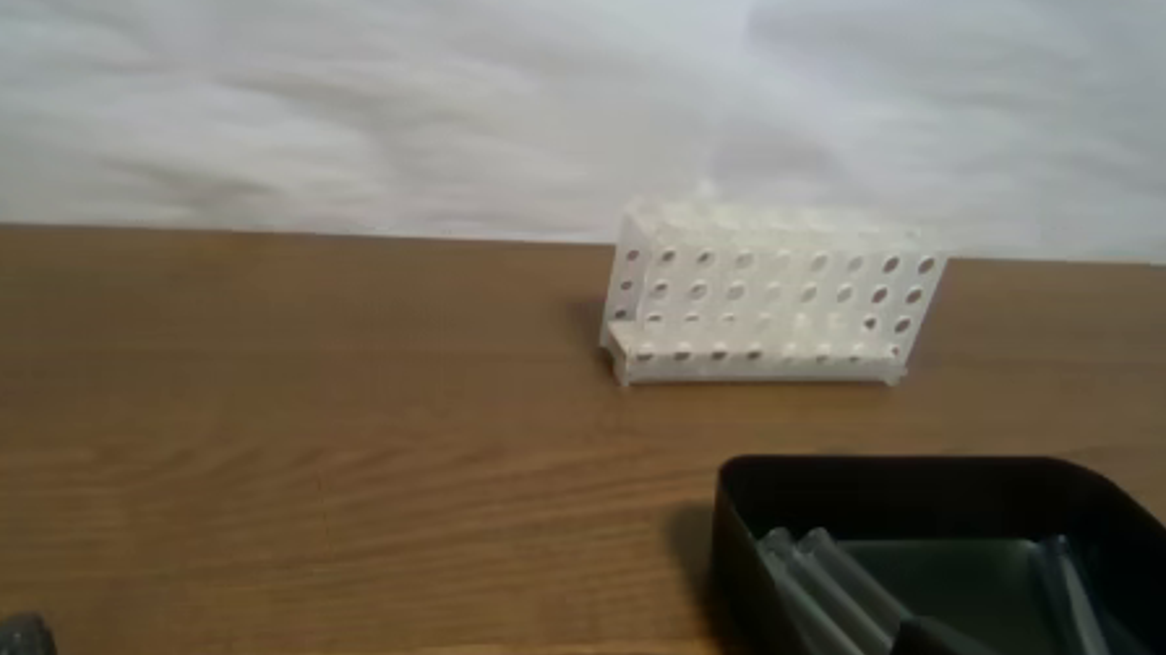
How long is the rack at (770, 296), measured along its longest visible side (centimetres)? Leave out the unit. 19.0
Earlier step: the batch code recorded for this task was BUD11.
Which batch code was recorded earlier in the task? BUD11
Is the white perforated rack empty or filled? It appears empty.
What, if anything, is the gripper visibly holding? The gripper is not visibly holding anything.
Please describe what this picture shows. The picture shows a white perforated rack on a brown wood-grain surface, with a black tray containing clear tube-like items in front of it and a white, wrinkled backdrop behind.
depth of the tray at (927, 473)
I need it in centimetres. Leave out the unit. 36.7
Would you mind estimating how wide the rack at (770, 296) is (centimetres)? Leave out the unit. 9.9
